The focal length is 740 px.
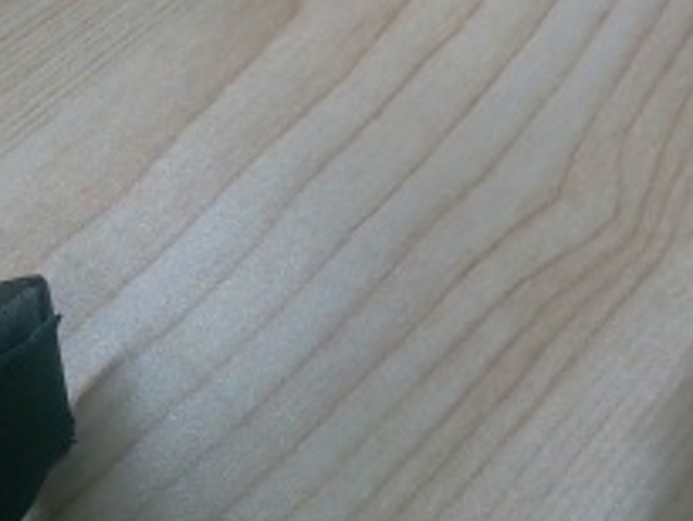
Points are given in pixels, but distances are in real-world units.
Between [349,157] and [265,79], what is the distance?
2.0cm

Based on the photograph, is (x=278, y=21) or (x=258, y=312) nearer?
(x=258, y=312)

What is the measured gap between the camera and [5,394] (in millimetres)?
73

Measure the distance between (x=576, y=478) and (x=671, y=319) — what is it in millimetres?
27

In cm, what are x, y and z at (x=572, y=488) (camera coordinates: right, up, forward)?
(2.9, -2.9, 9.1)

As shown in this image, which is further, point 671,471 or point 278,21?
point 278,21

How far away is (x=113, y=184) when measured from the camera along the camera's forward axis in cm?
11.3

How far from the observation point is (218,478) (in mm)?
92

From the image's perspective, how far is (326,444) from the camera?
0.094 m

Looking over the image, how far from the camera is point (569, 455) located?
9.3 centimetres

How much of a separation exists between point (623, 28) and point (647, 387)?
0.205 feet

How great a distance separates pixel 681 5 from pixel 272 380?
0.094 m

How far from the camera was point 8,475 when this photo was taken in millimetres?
73

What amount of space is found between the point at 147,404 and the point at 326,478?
0.085 feet

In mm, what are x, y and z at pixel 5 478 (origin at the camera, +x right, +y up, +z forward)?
(-34, -22, 72)

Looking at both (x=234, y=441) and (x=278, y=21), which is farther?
(x=278, y=21)

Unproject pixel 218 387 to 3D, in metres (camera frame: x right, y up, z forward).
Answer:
(-0.017, -0.017, 0.098)

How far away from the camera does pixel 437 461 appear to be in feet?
0.304

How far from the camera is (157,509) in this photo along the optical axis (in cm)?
9.1

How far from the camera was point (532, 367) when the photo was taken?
0.098 metres
